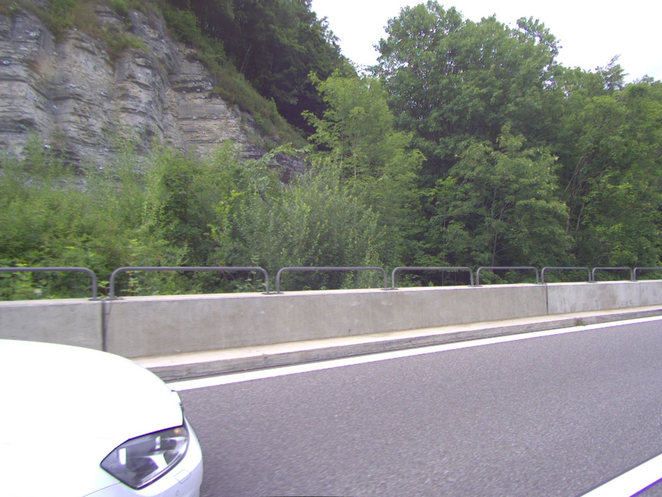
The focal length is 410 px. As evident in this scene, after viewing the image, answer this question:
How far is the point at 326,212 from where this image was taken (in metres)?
11.9

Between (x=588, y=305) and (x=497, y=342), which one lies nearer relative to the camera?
(x=497, y=342)

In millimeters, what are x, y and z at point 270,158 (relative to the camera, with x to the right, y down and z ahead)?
(-2245, -3193, 15036)

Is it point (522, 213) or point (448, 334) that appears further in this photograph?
point (522, 213)

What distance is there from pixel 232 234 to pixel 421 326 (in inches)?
304

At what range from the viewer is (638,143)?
24.0 meters

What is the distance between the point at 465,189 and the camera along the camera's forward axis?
85.6 ft

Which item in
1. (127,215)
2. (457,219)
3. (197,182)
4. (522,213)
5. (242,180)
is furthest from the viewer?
(457,219)

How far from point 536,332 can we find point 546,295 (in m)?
2.47

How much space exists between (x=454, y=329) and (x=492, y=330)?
0.99m

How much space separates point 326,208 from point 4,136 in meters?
23.3

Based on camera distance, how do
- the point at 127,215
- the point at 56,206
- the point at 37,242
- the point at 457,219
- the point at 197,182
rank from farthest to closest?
1. the point at 457,219
2. the point at 197,182
3. the point at 127,215
4. the point at 56,206
5. the point at 37,242

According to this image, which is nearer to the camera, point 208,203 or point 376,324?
point 376,324

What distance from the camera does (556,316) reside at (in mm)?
9208

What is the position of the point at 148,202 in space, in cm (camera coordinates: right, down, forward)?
(-484, -118, 1053)

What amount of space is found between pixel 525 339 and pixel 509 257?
22157 mm

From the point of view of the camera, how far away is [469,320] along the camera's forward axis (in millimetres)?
8328

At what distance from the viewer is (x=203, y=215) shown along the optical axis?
44.7 feet

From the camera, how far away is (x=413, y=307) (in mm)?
7752

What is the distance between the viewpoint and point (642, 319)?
33.1ft

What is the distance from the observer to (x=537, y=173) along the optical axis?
21.1 meters

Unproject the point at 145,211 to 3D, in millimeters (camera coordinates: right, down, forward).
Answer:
(-4925, -927, 10517)

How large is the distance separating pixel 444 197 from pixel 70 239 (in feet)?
78.5
